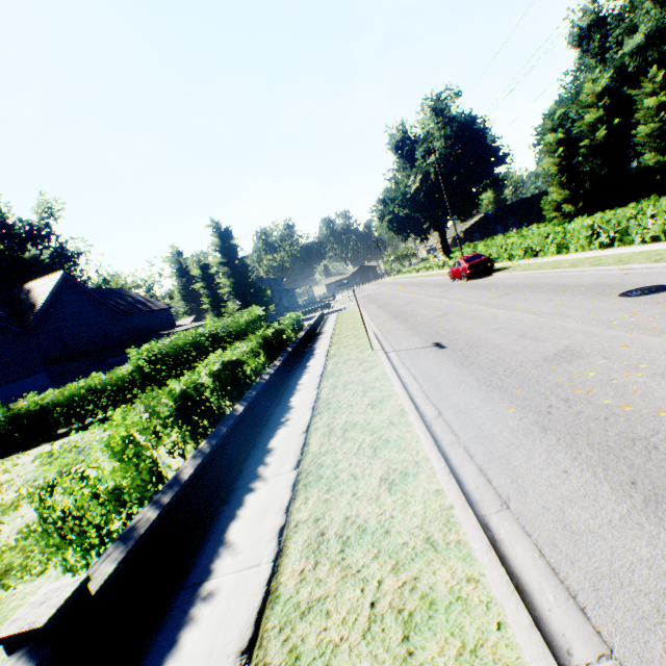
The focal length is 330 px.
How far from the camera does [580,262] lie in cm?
1498

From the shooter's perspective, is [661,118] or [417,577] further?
[661,118]

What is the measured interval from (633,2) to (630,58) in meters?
9.48

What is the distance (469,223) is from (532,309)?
69.2 metres

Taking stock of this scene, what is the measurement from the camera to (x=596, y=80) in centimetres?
3244

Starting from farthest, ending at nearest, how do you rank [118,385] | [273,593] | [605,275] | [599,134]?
1. [599,134]
2. [118,385]
3. [605,275]
4. [273,593]

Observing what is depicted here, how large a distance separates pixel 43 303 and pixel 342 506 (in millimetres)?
31500

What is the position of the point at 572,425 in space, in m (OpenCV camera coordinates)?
(3.06, 1.18, 4.25)

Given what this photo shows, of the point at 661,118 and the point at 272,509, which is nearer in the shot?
the point at 272,509

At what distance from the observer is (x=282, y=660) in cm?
252

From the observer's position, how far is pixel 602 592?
2363 mm

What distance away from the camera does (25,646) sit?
2.48m

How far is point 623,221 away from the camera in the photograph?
48.2 feet

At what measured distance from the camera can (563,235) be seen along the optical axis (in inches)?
746

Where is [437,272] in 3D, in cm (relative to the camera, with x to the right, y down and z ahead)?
(1362, -793, 4338)

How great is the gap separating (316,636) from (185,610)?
5.05 feet

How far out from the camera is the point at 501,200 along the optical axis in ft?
255

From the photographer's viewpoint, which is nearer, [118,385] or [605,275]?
[605,275]

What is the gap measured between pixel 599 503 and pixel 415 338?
878 cm

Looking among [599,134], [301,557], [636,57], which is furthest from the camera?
[636,57]

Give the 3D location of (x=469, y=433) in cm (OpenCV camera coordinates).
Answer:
(200, 147, 486)

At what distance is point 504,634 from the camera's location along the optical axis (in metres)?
2.21

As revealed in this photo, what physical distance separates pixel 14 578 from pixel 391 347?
10138 millimetres
